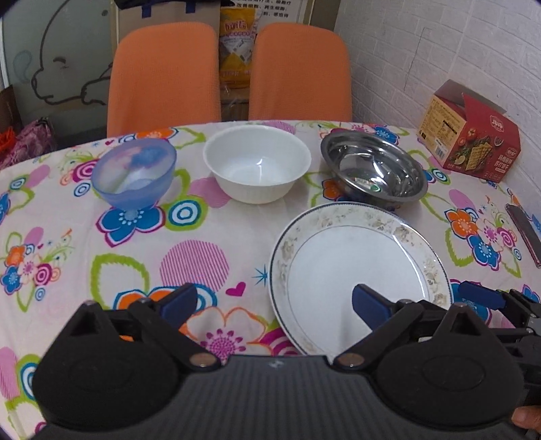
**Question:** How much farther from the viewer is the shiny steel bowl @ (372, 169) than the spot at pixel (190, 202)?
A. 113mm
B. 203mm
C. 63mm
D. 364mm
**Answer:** C

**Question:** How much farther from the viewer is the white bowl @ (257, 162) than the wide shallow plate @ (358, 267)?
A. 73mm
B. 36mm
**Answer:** A

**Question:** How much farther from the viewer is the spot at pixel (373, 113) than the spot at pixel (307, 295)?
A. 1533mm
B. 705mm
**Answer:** B

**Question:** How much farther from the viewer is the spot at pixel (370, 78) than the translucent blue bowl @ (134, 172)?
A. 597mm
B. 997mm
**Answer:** A

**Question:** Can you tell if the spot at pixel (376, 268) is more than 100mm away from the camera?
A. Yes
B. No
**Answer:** A

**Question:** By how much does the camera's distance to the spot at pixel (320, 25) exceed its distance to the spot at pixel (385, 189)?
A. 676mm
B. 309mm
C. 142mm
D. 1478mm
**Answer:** A

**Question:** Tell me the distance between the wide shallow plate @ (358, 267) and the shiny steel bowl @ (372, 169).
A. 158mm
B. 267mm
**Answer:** A

